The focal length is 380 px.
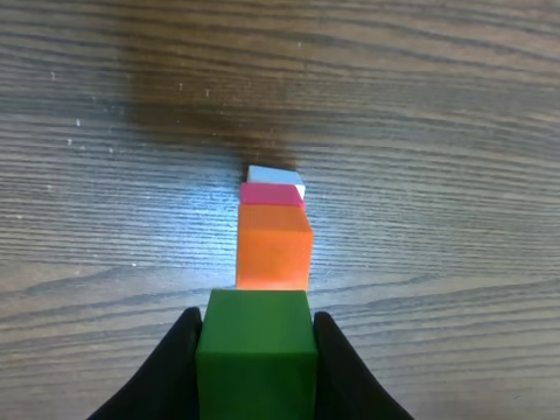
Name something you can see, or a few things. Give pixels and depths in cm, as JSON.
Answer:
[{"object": "held cube", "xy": [257, 333], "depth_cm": 8.4}]

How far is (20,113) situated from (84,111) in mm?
31

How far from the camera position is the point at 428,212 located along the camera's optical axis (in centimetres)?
21.7

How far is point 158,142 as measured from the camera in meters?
0.189

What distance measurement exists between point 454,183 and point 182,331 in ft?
0.595

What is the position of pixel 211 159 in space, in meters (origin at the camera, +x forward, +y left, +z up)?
(0.194, 0.035, 0.026)

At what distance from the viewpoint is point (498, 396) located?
269 millimetres

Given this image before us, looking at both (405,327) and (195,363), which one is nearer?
(195,363)

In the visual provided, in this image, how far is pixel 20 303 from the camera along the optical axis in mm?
209

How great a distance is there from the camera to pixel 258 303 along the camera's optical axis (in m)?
0.094

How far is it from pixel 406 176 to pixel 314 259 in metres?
0.067

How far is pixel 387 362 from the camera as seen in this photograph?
249 mm

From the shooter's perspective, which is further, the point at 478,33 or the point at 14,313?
the point at 14,313

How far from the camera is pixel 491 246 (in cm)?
22.9

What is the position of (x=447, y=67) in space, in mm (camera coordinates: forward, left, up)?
(192, -81, 70)

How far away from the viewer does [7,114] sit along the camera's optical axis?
176 mm

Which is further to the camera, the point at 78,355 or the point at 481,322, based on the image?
the point at 481,322

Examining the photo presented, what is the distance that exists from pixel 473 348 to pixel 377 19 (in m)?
0.208
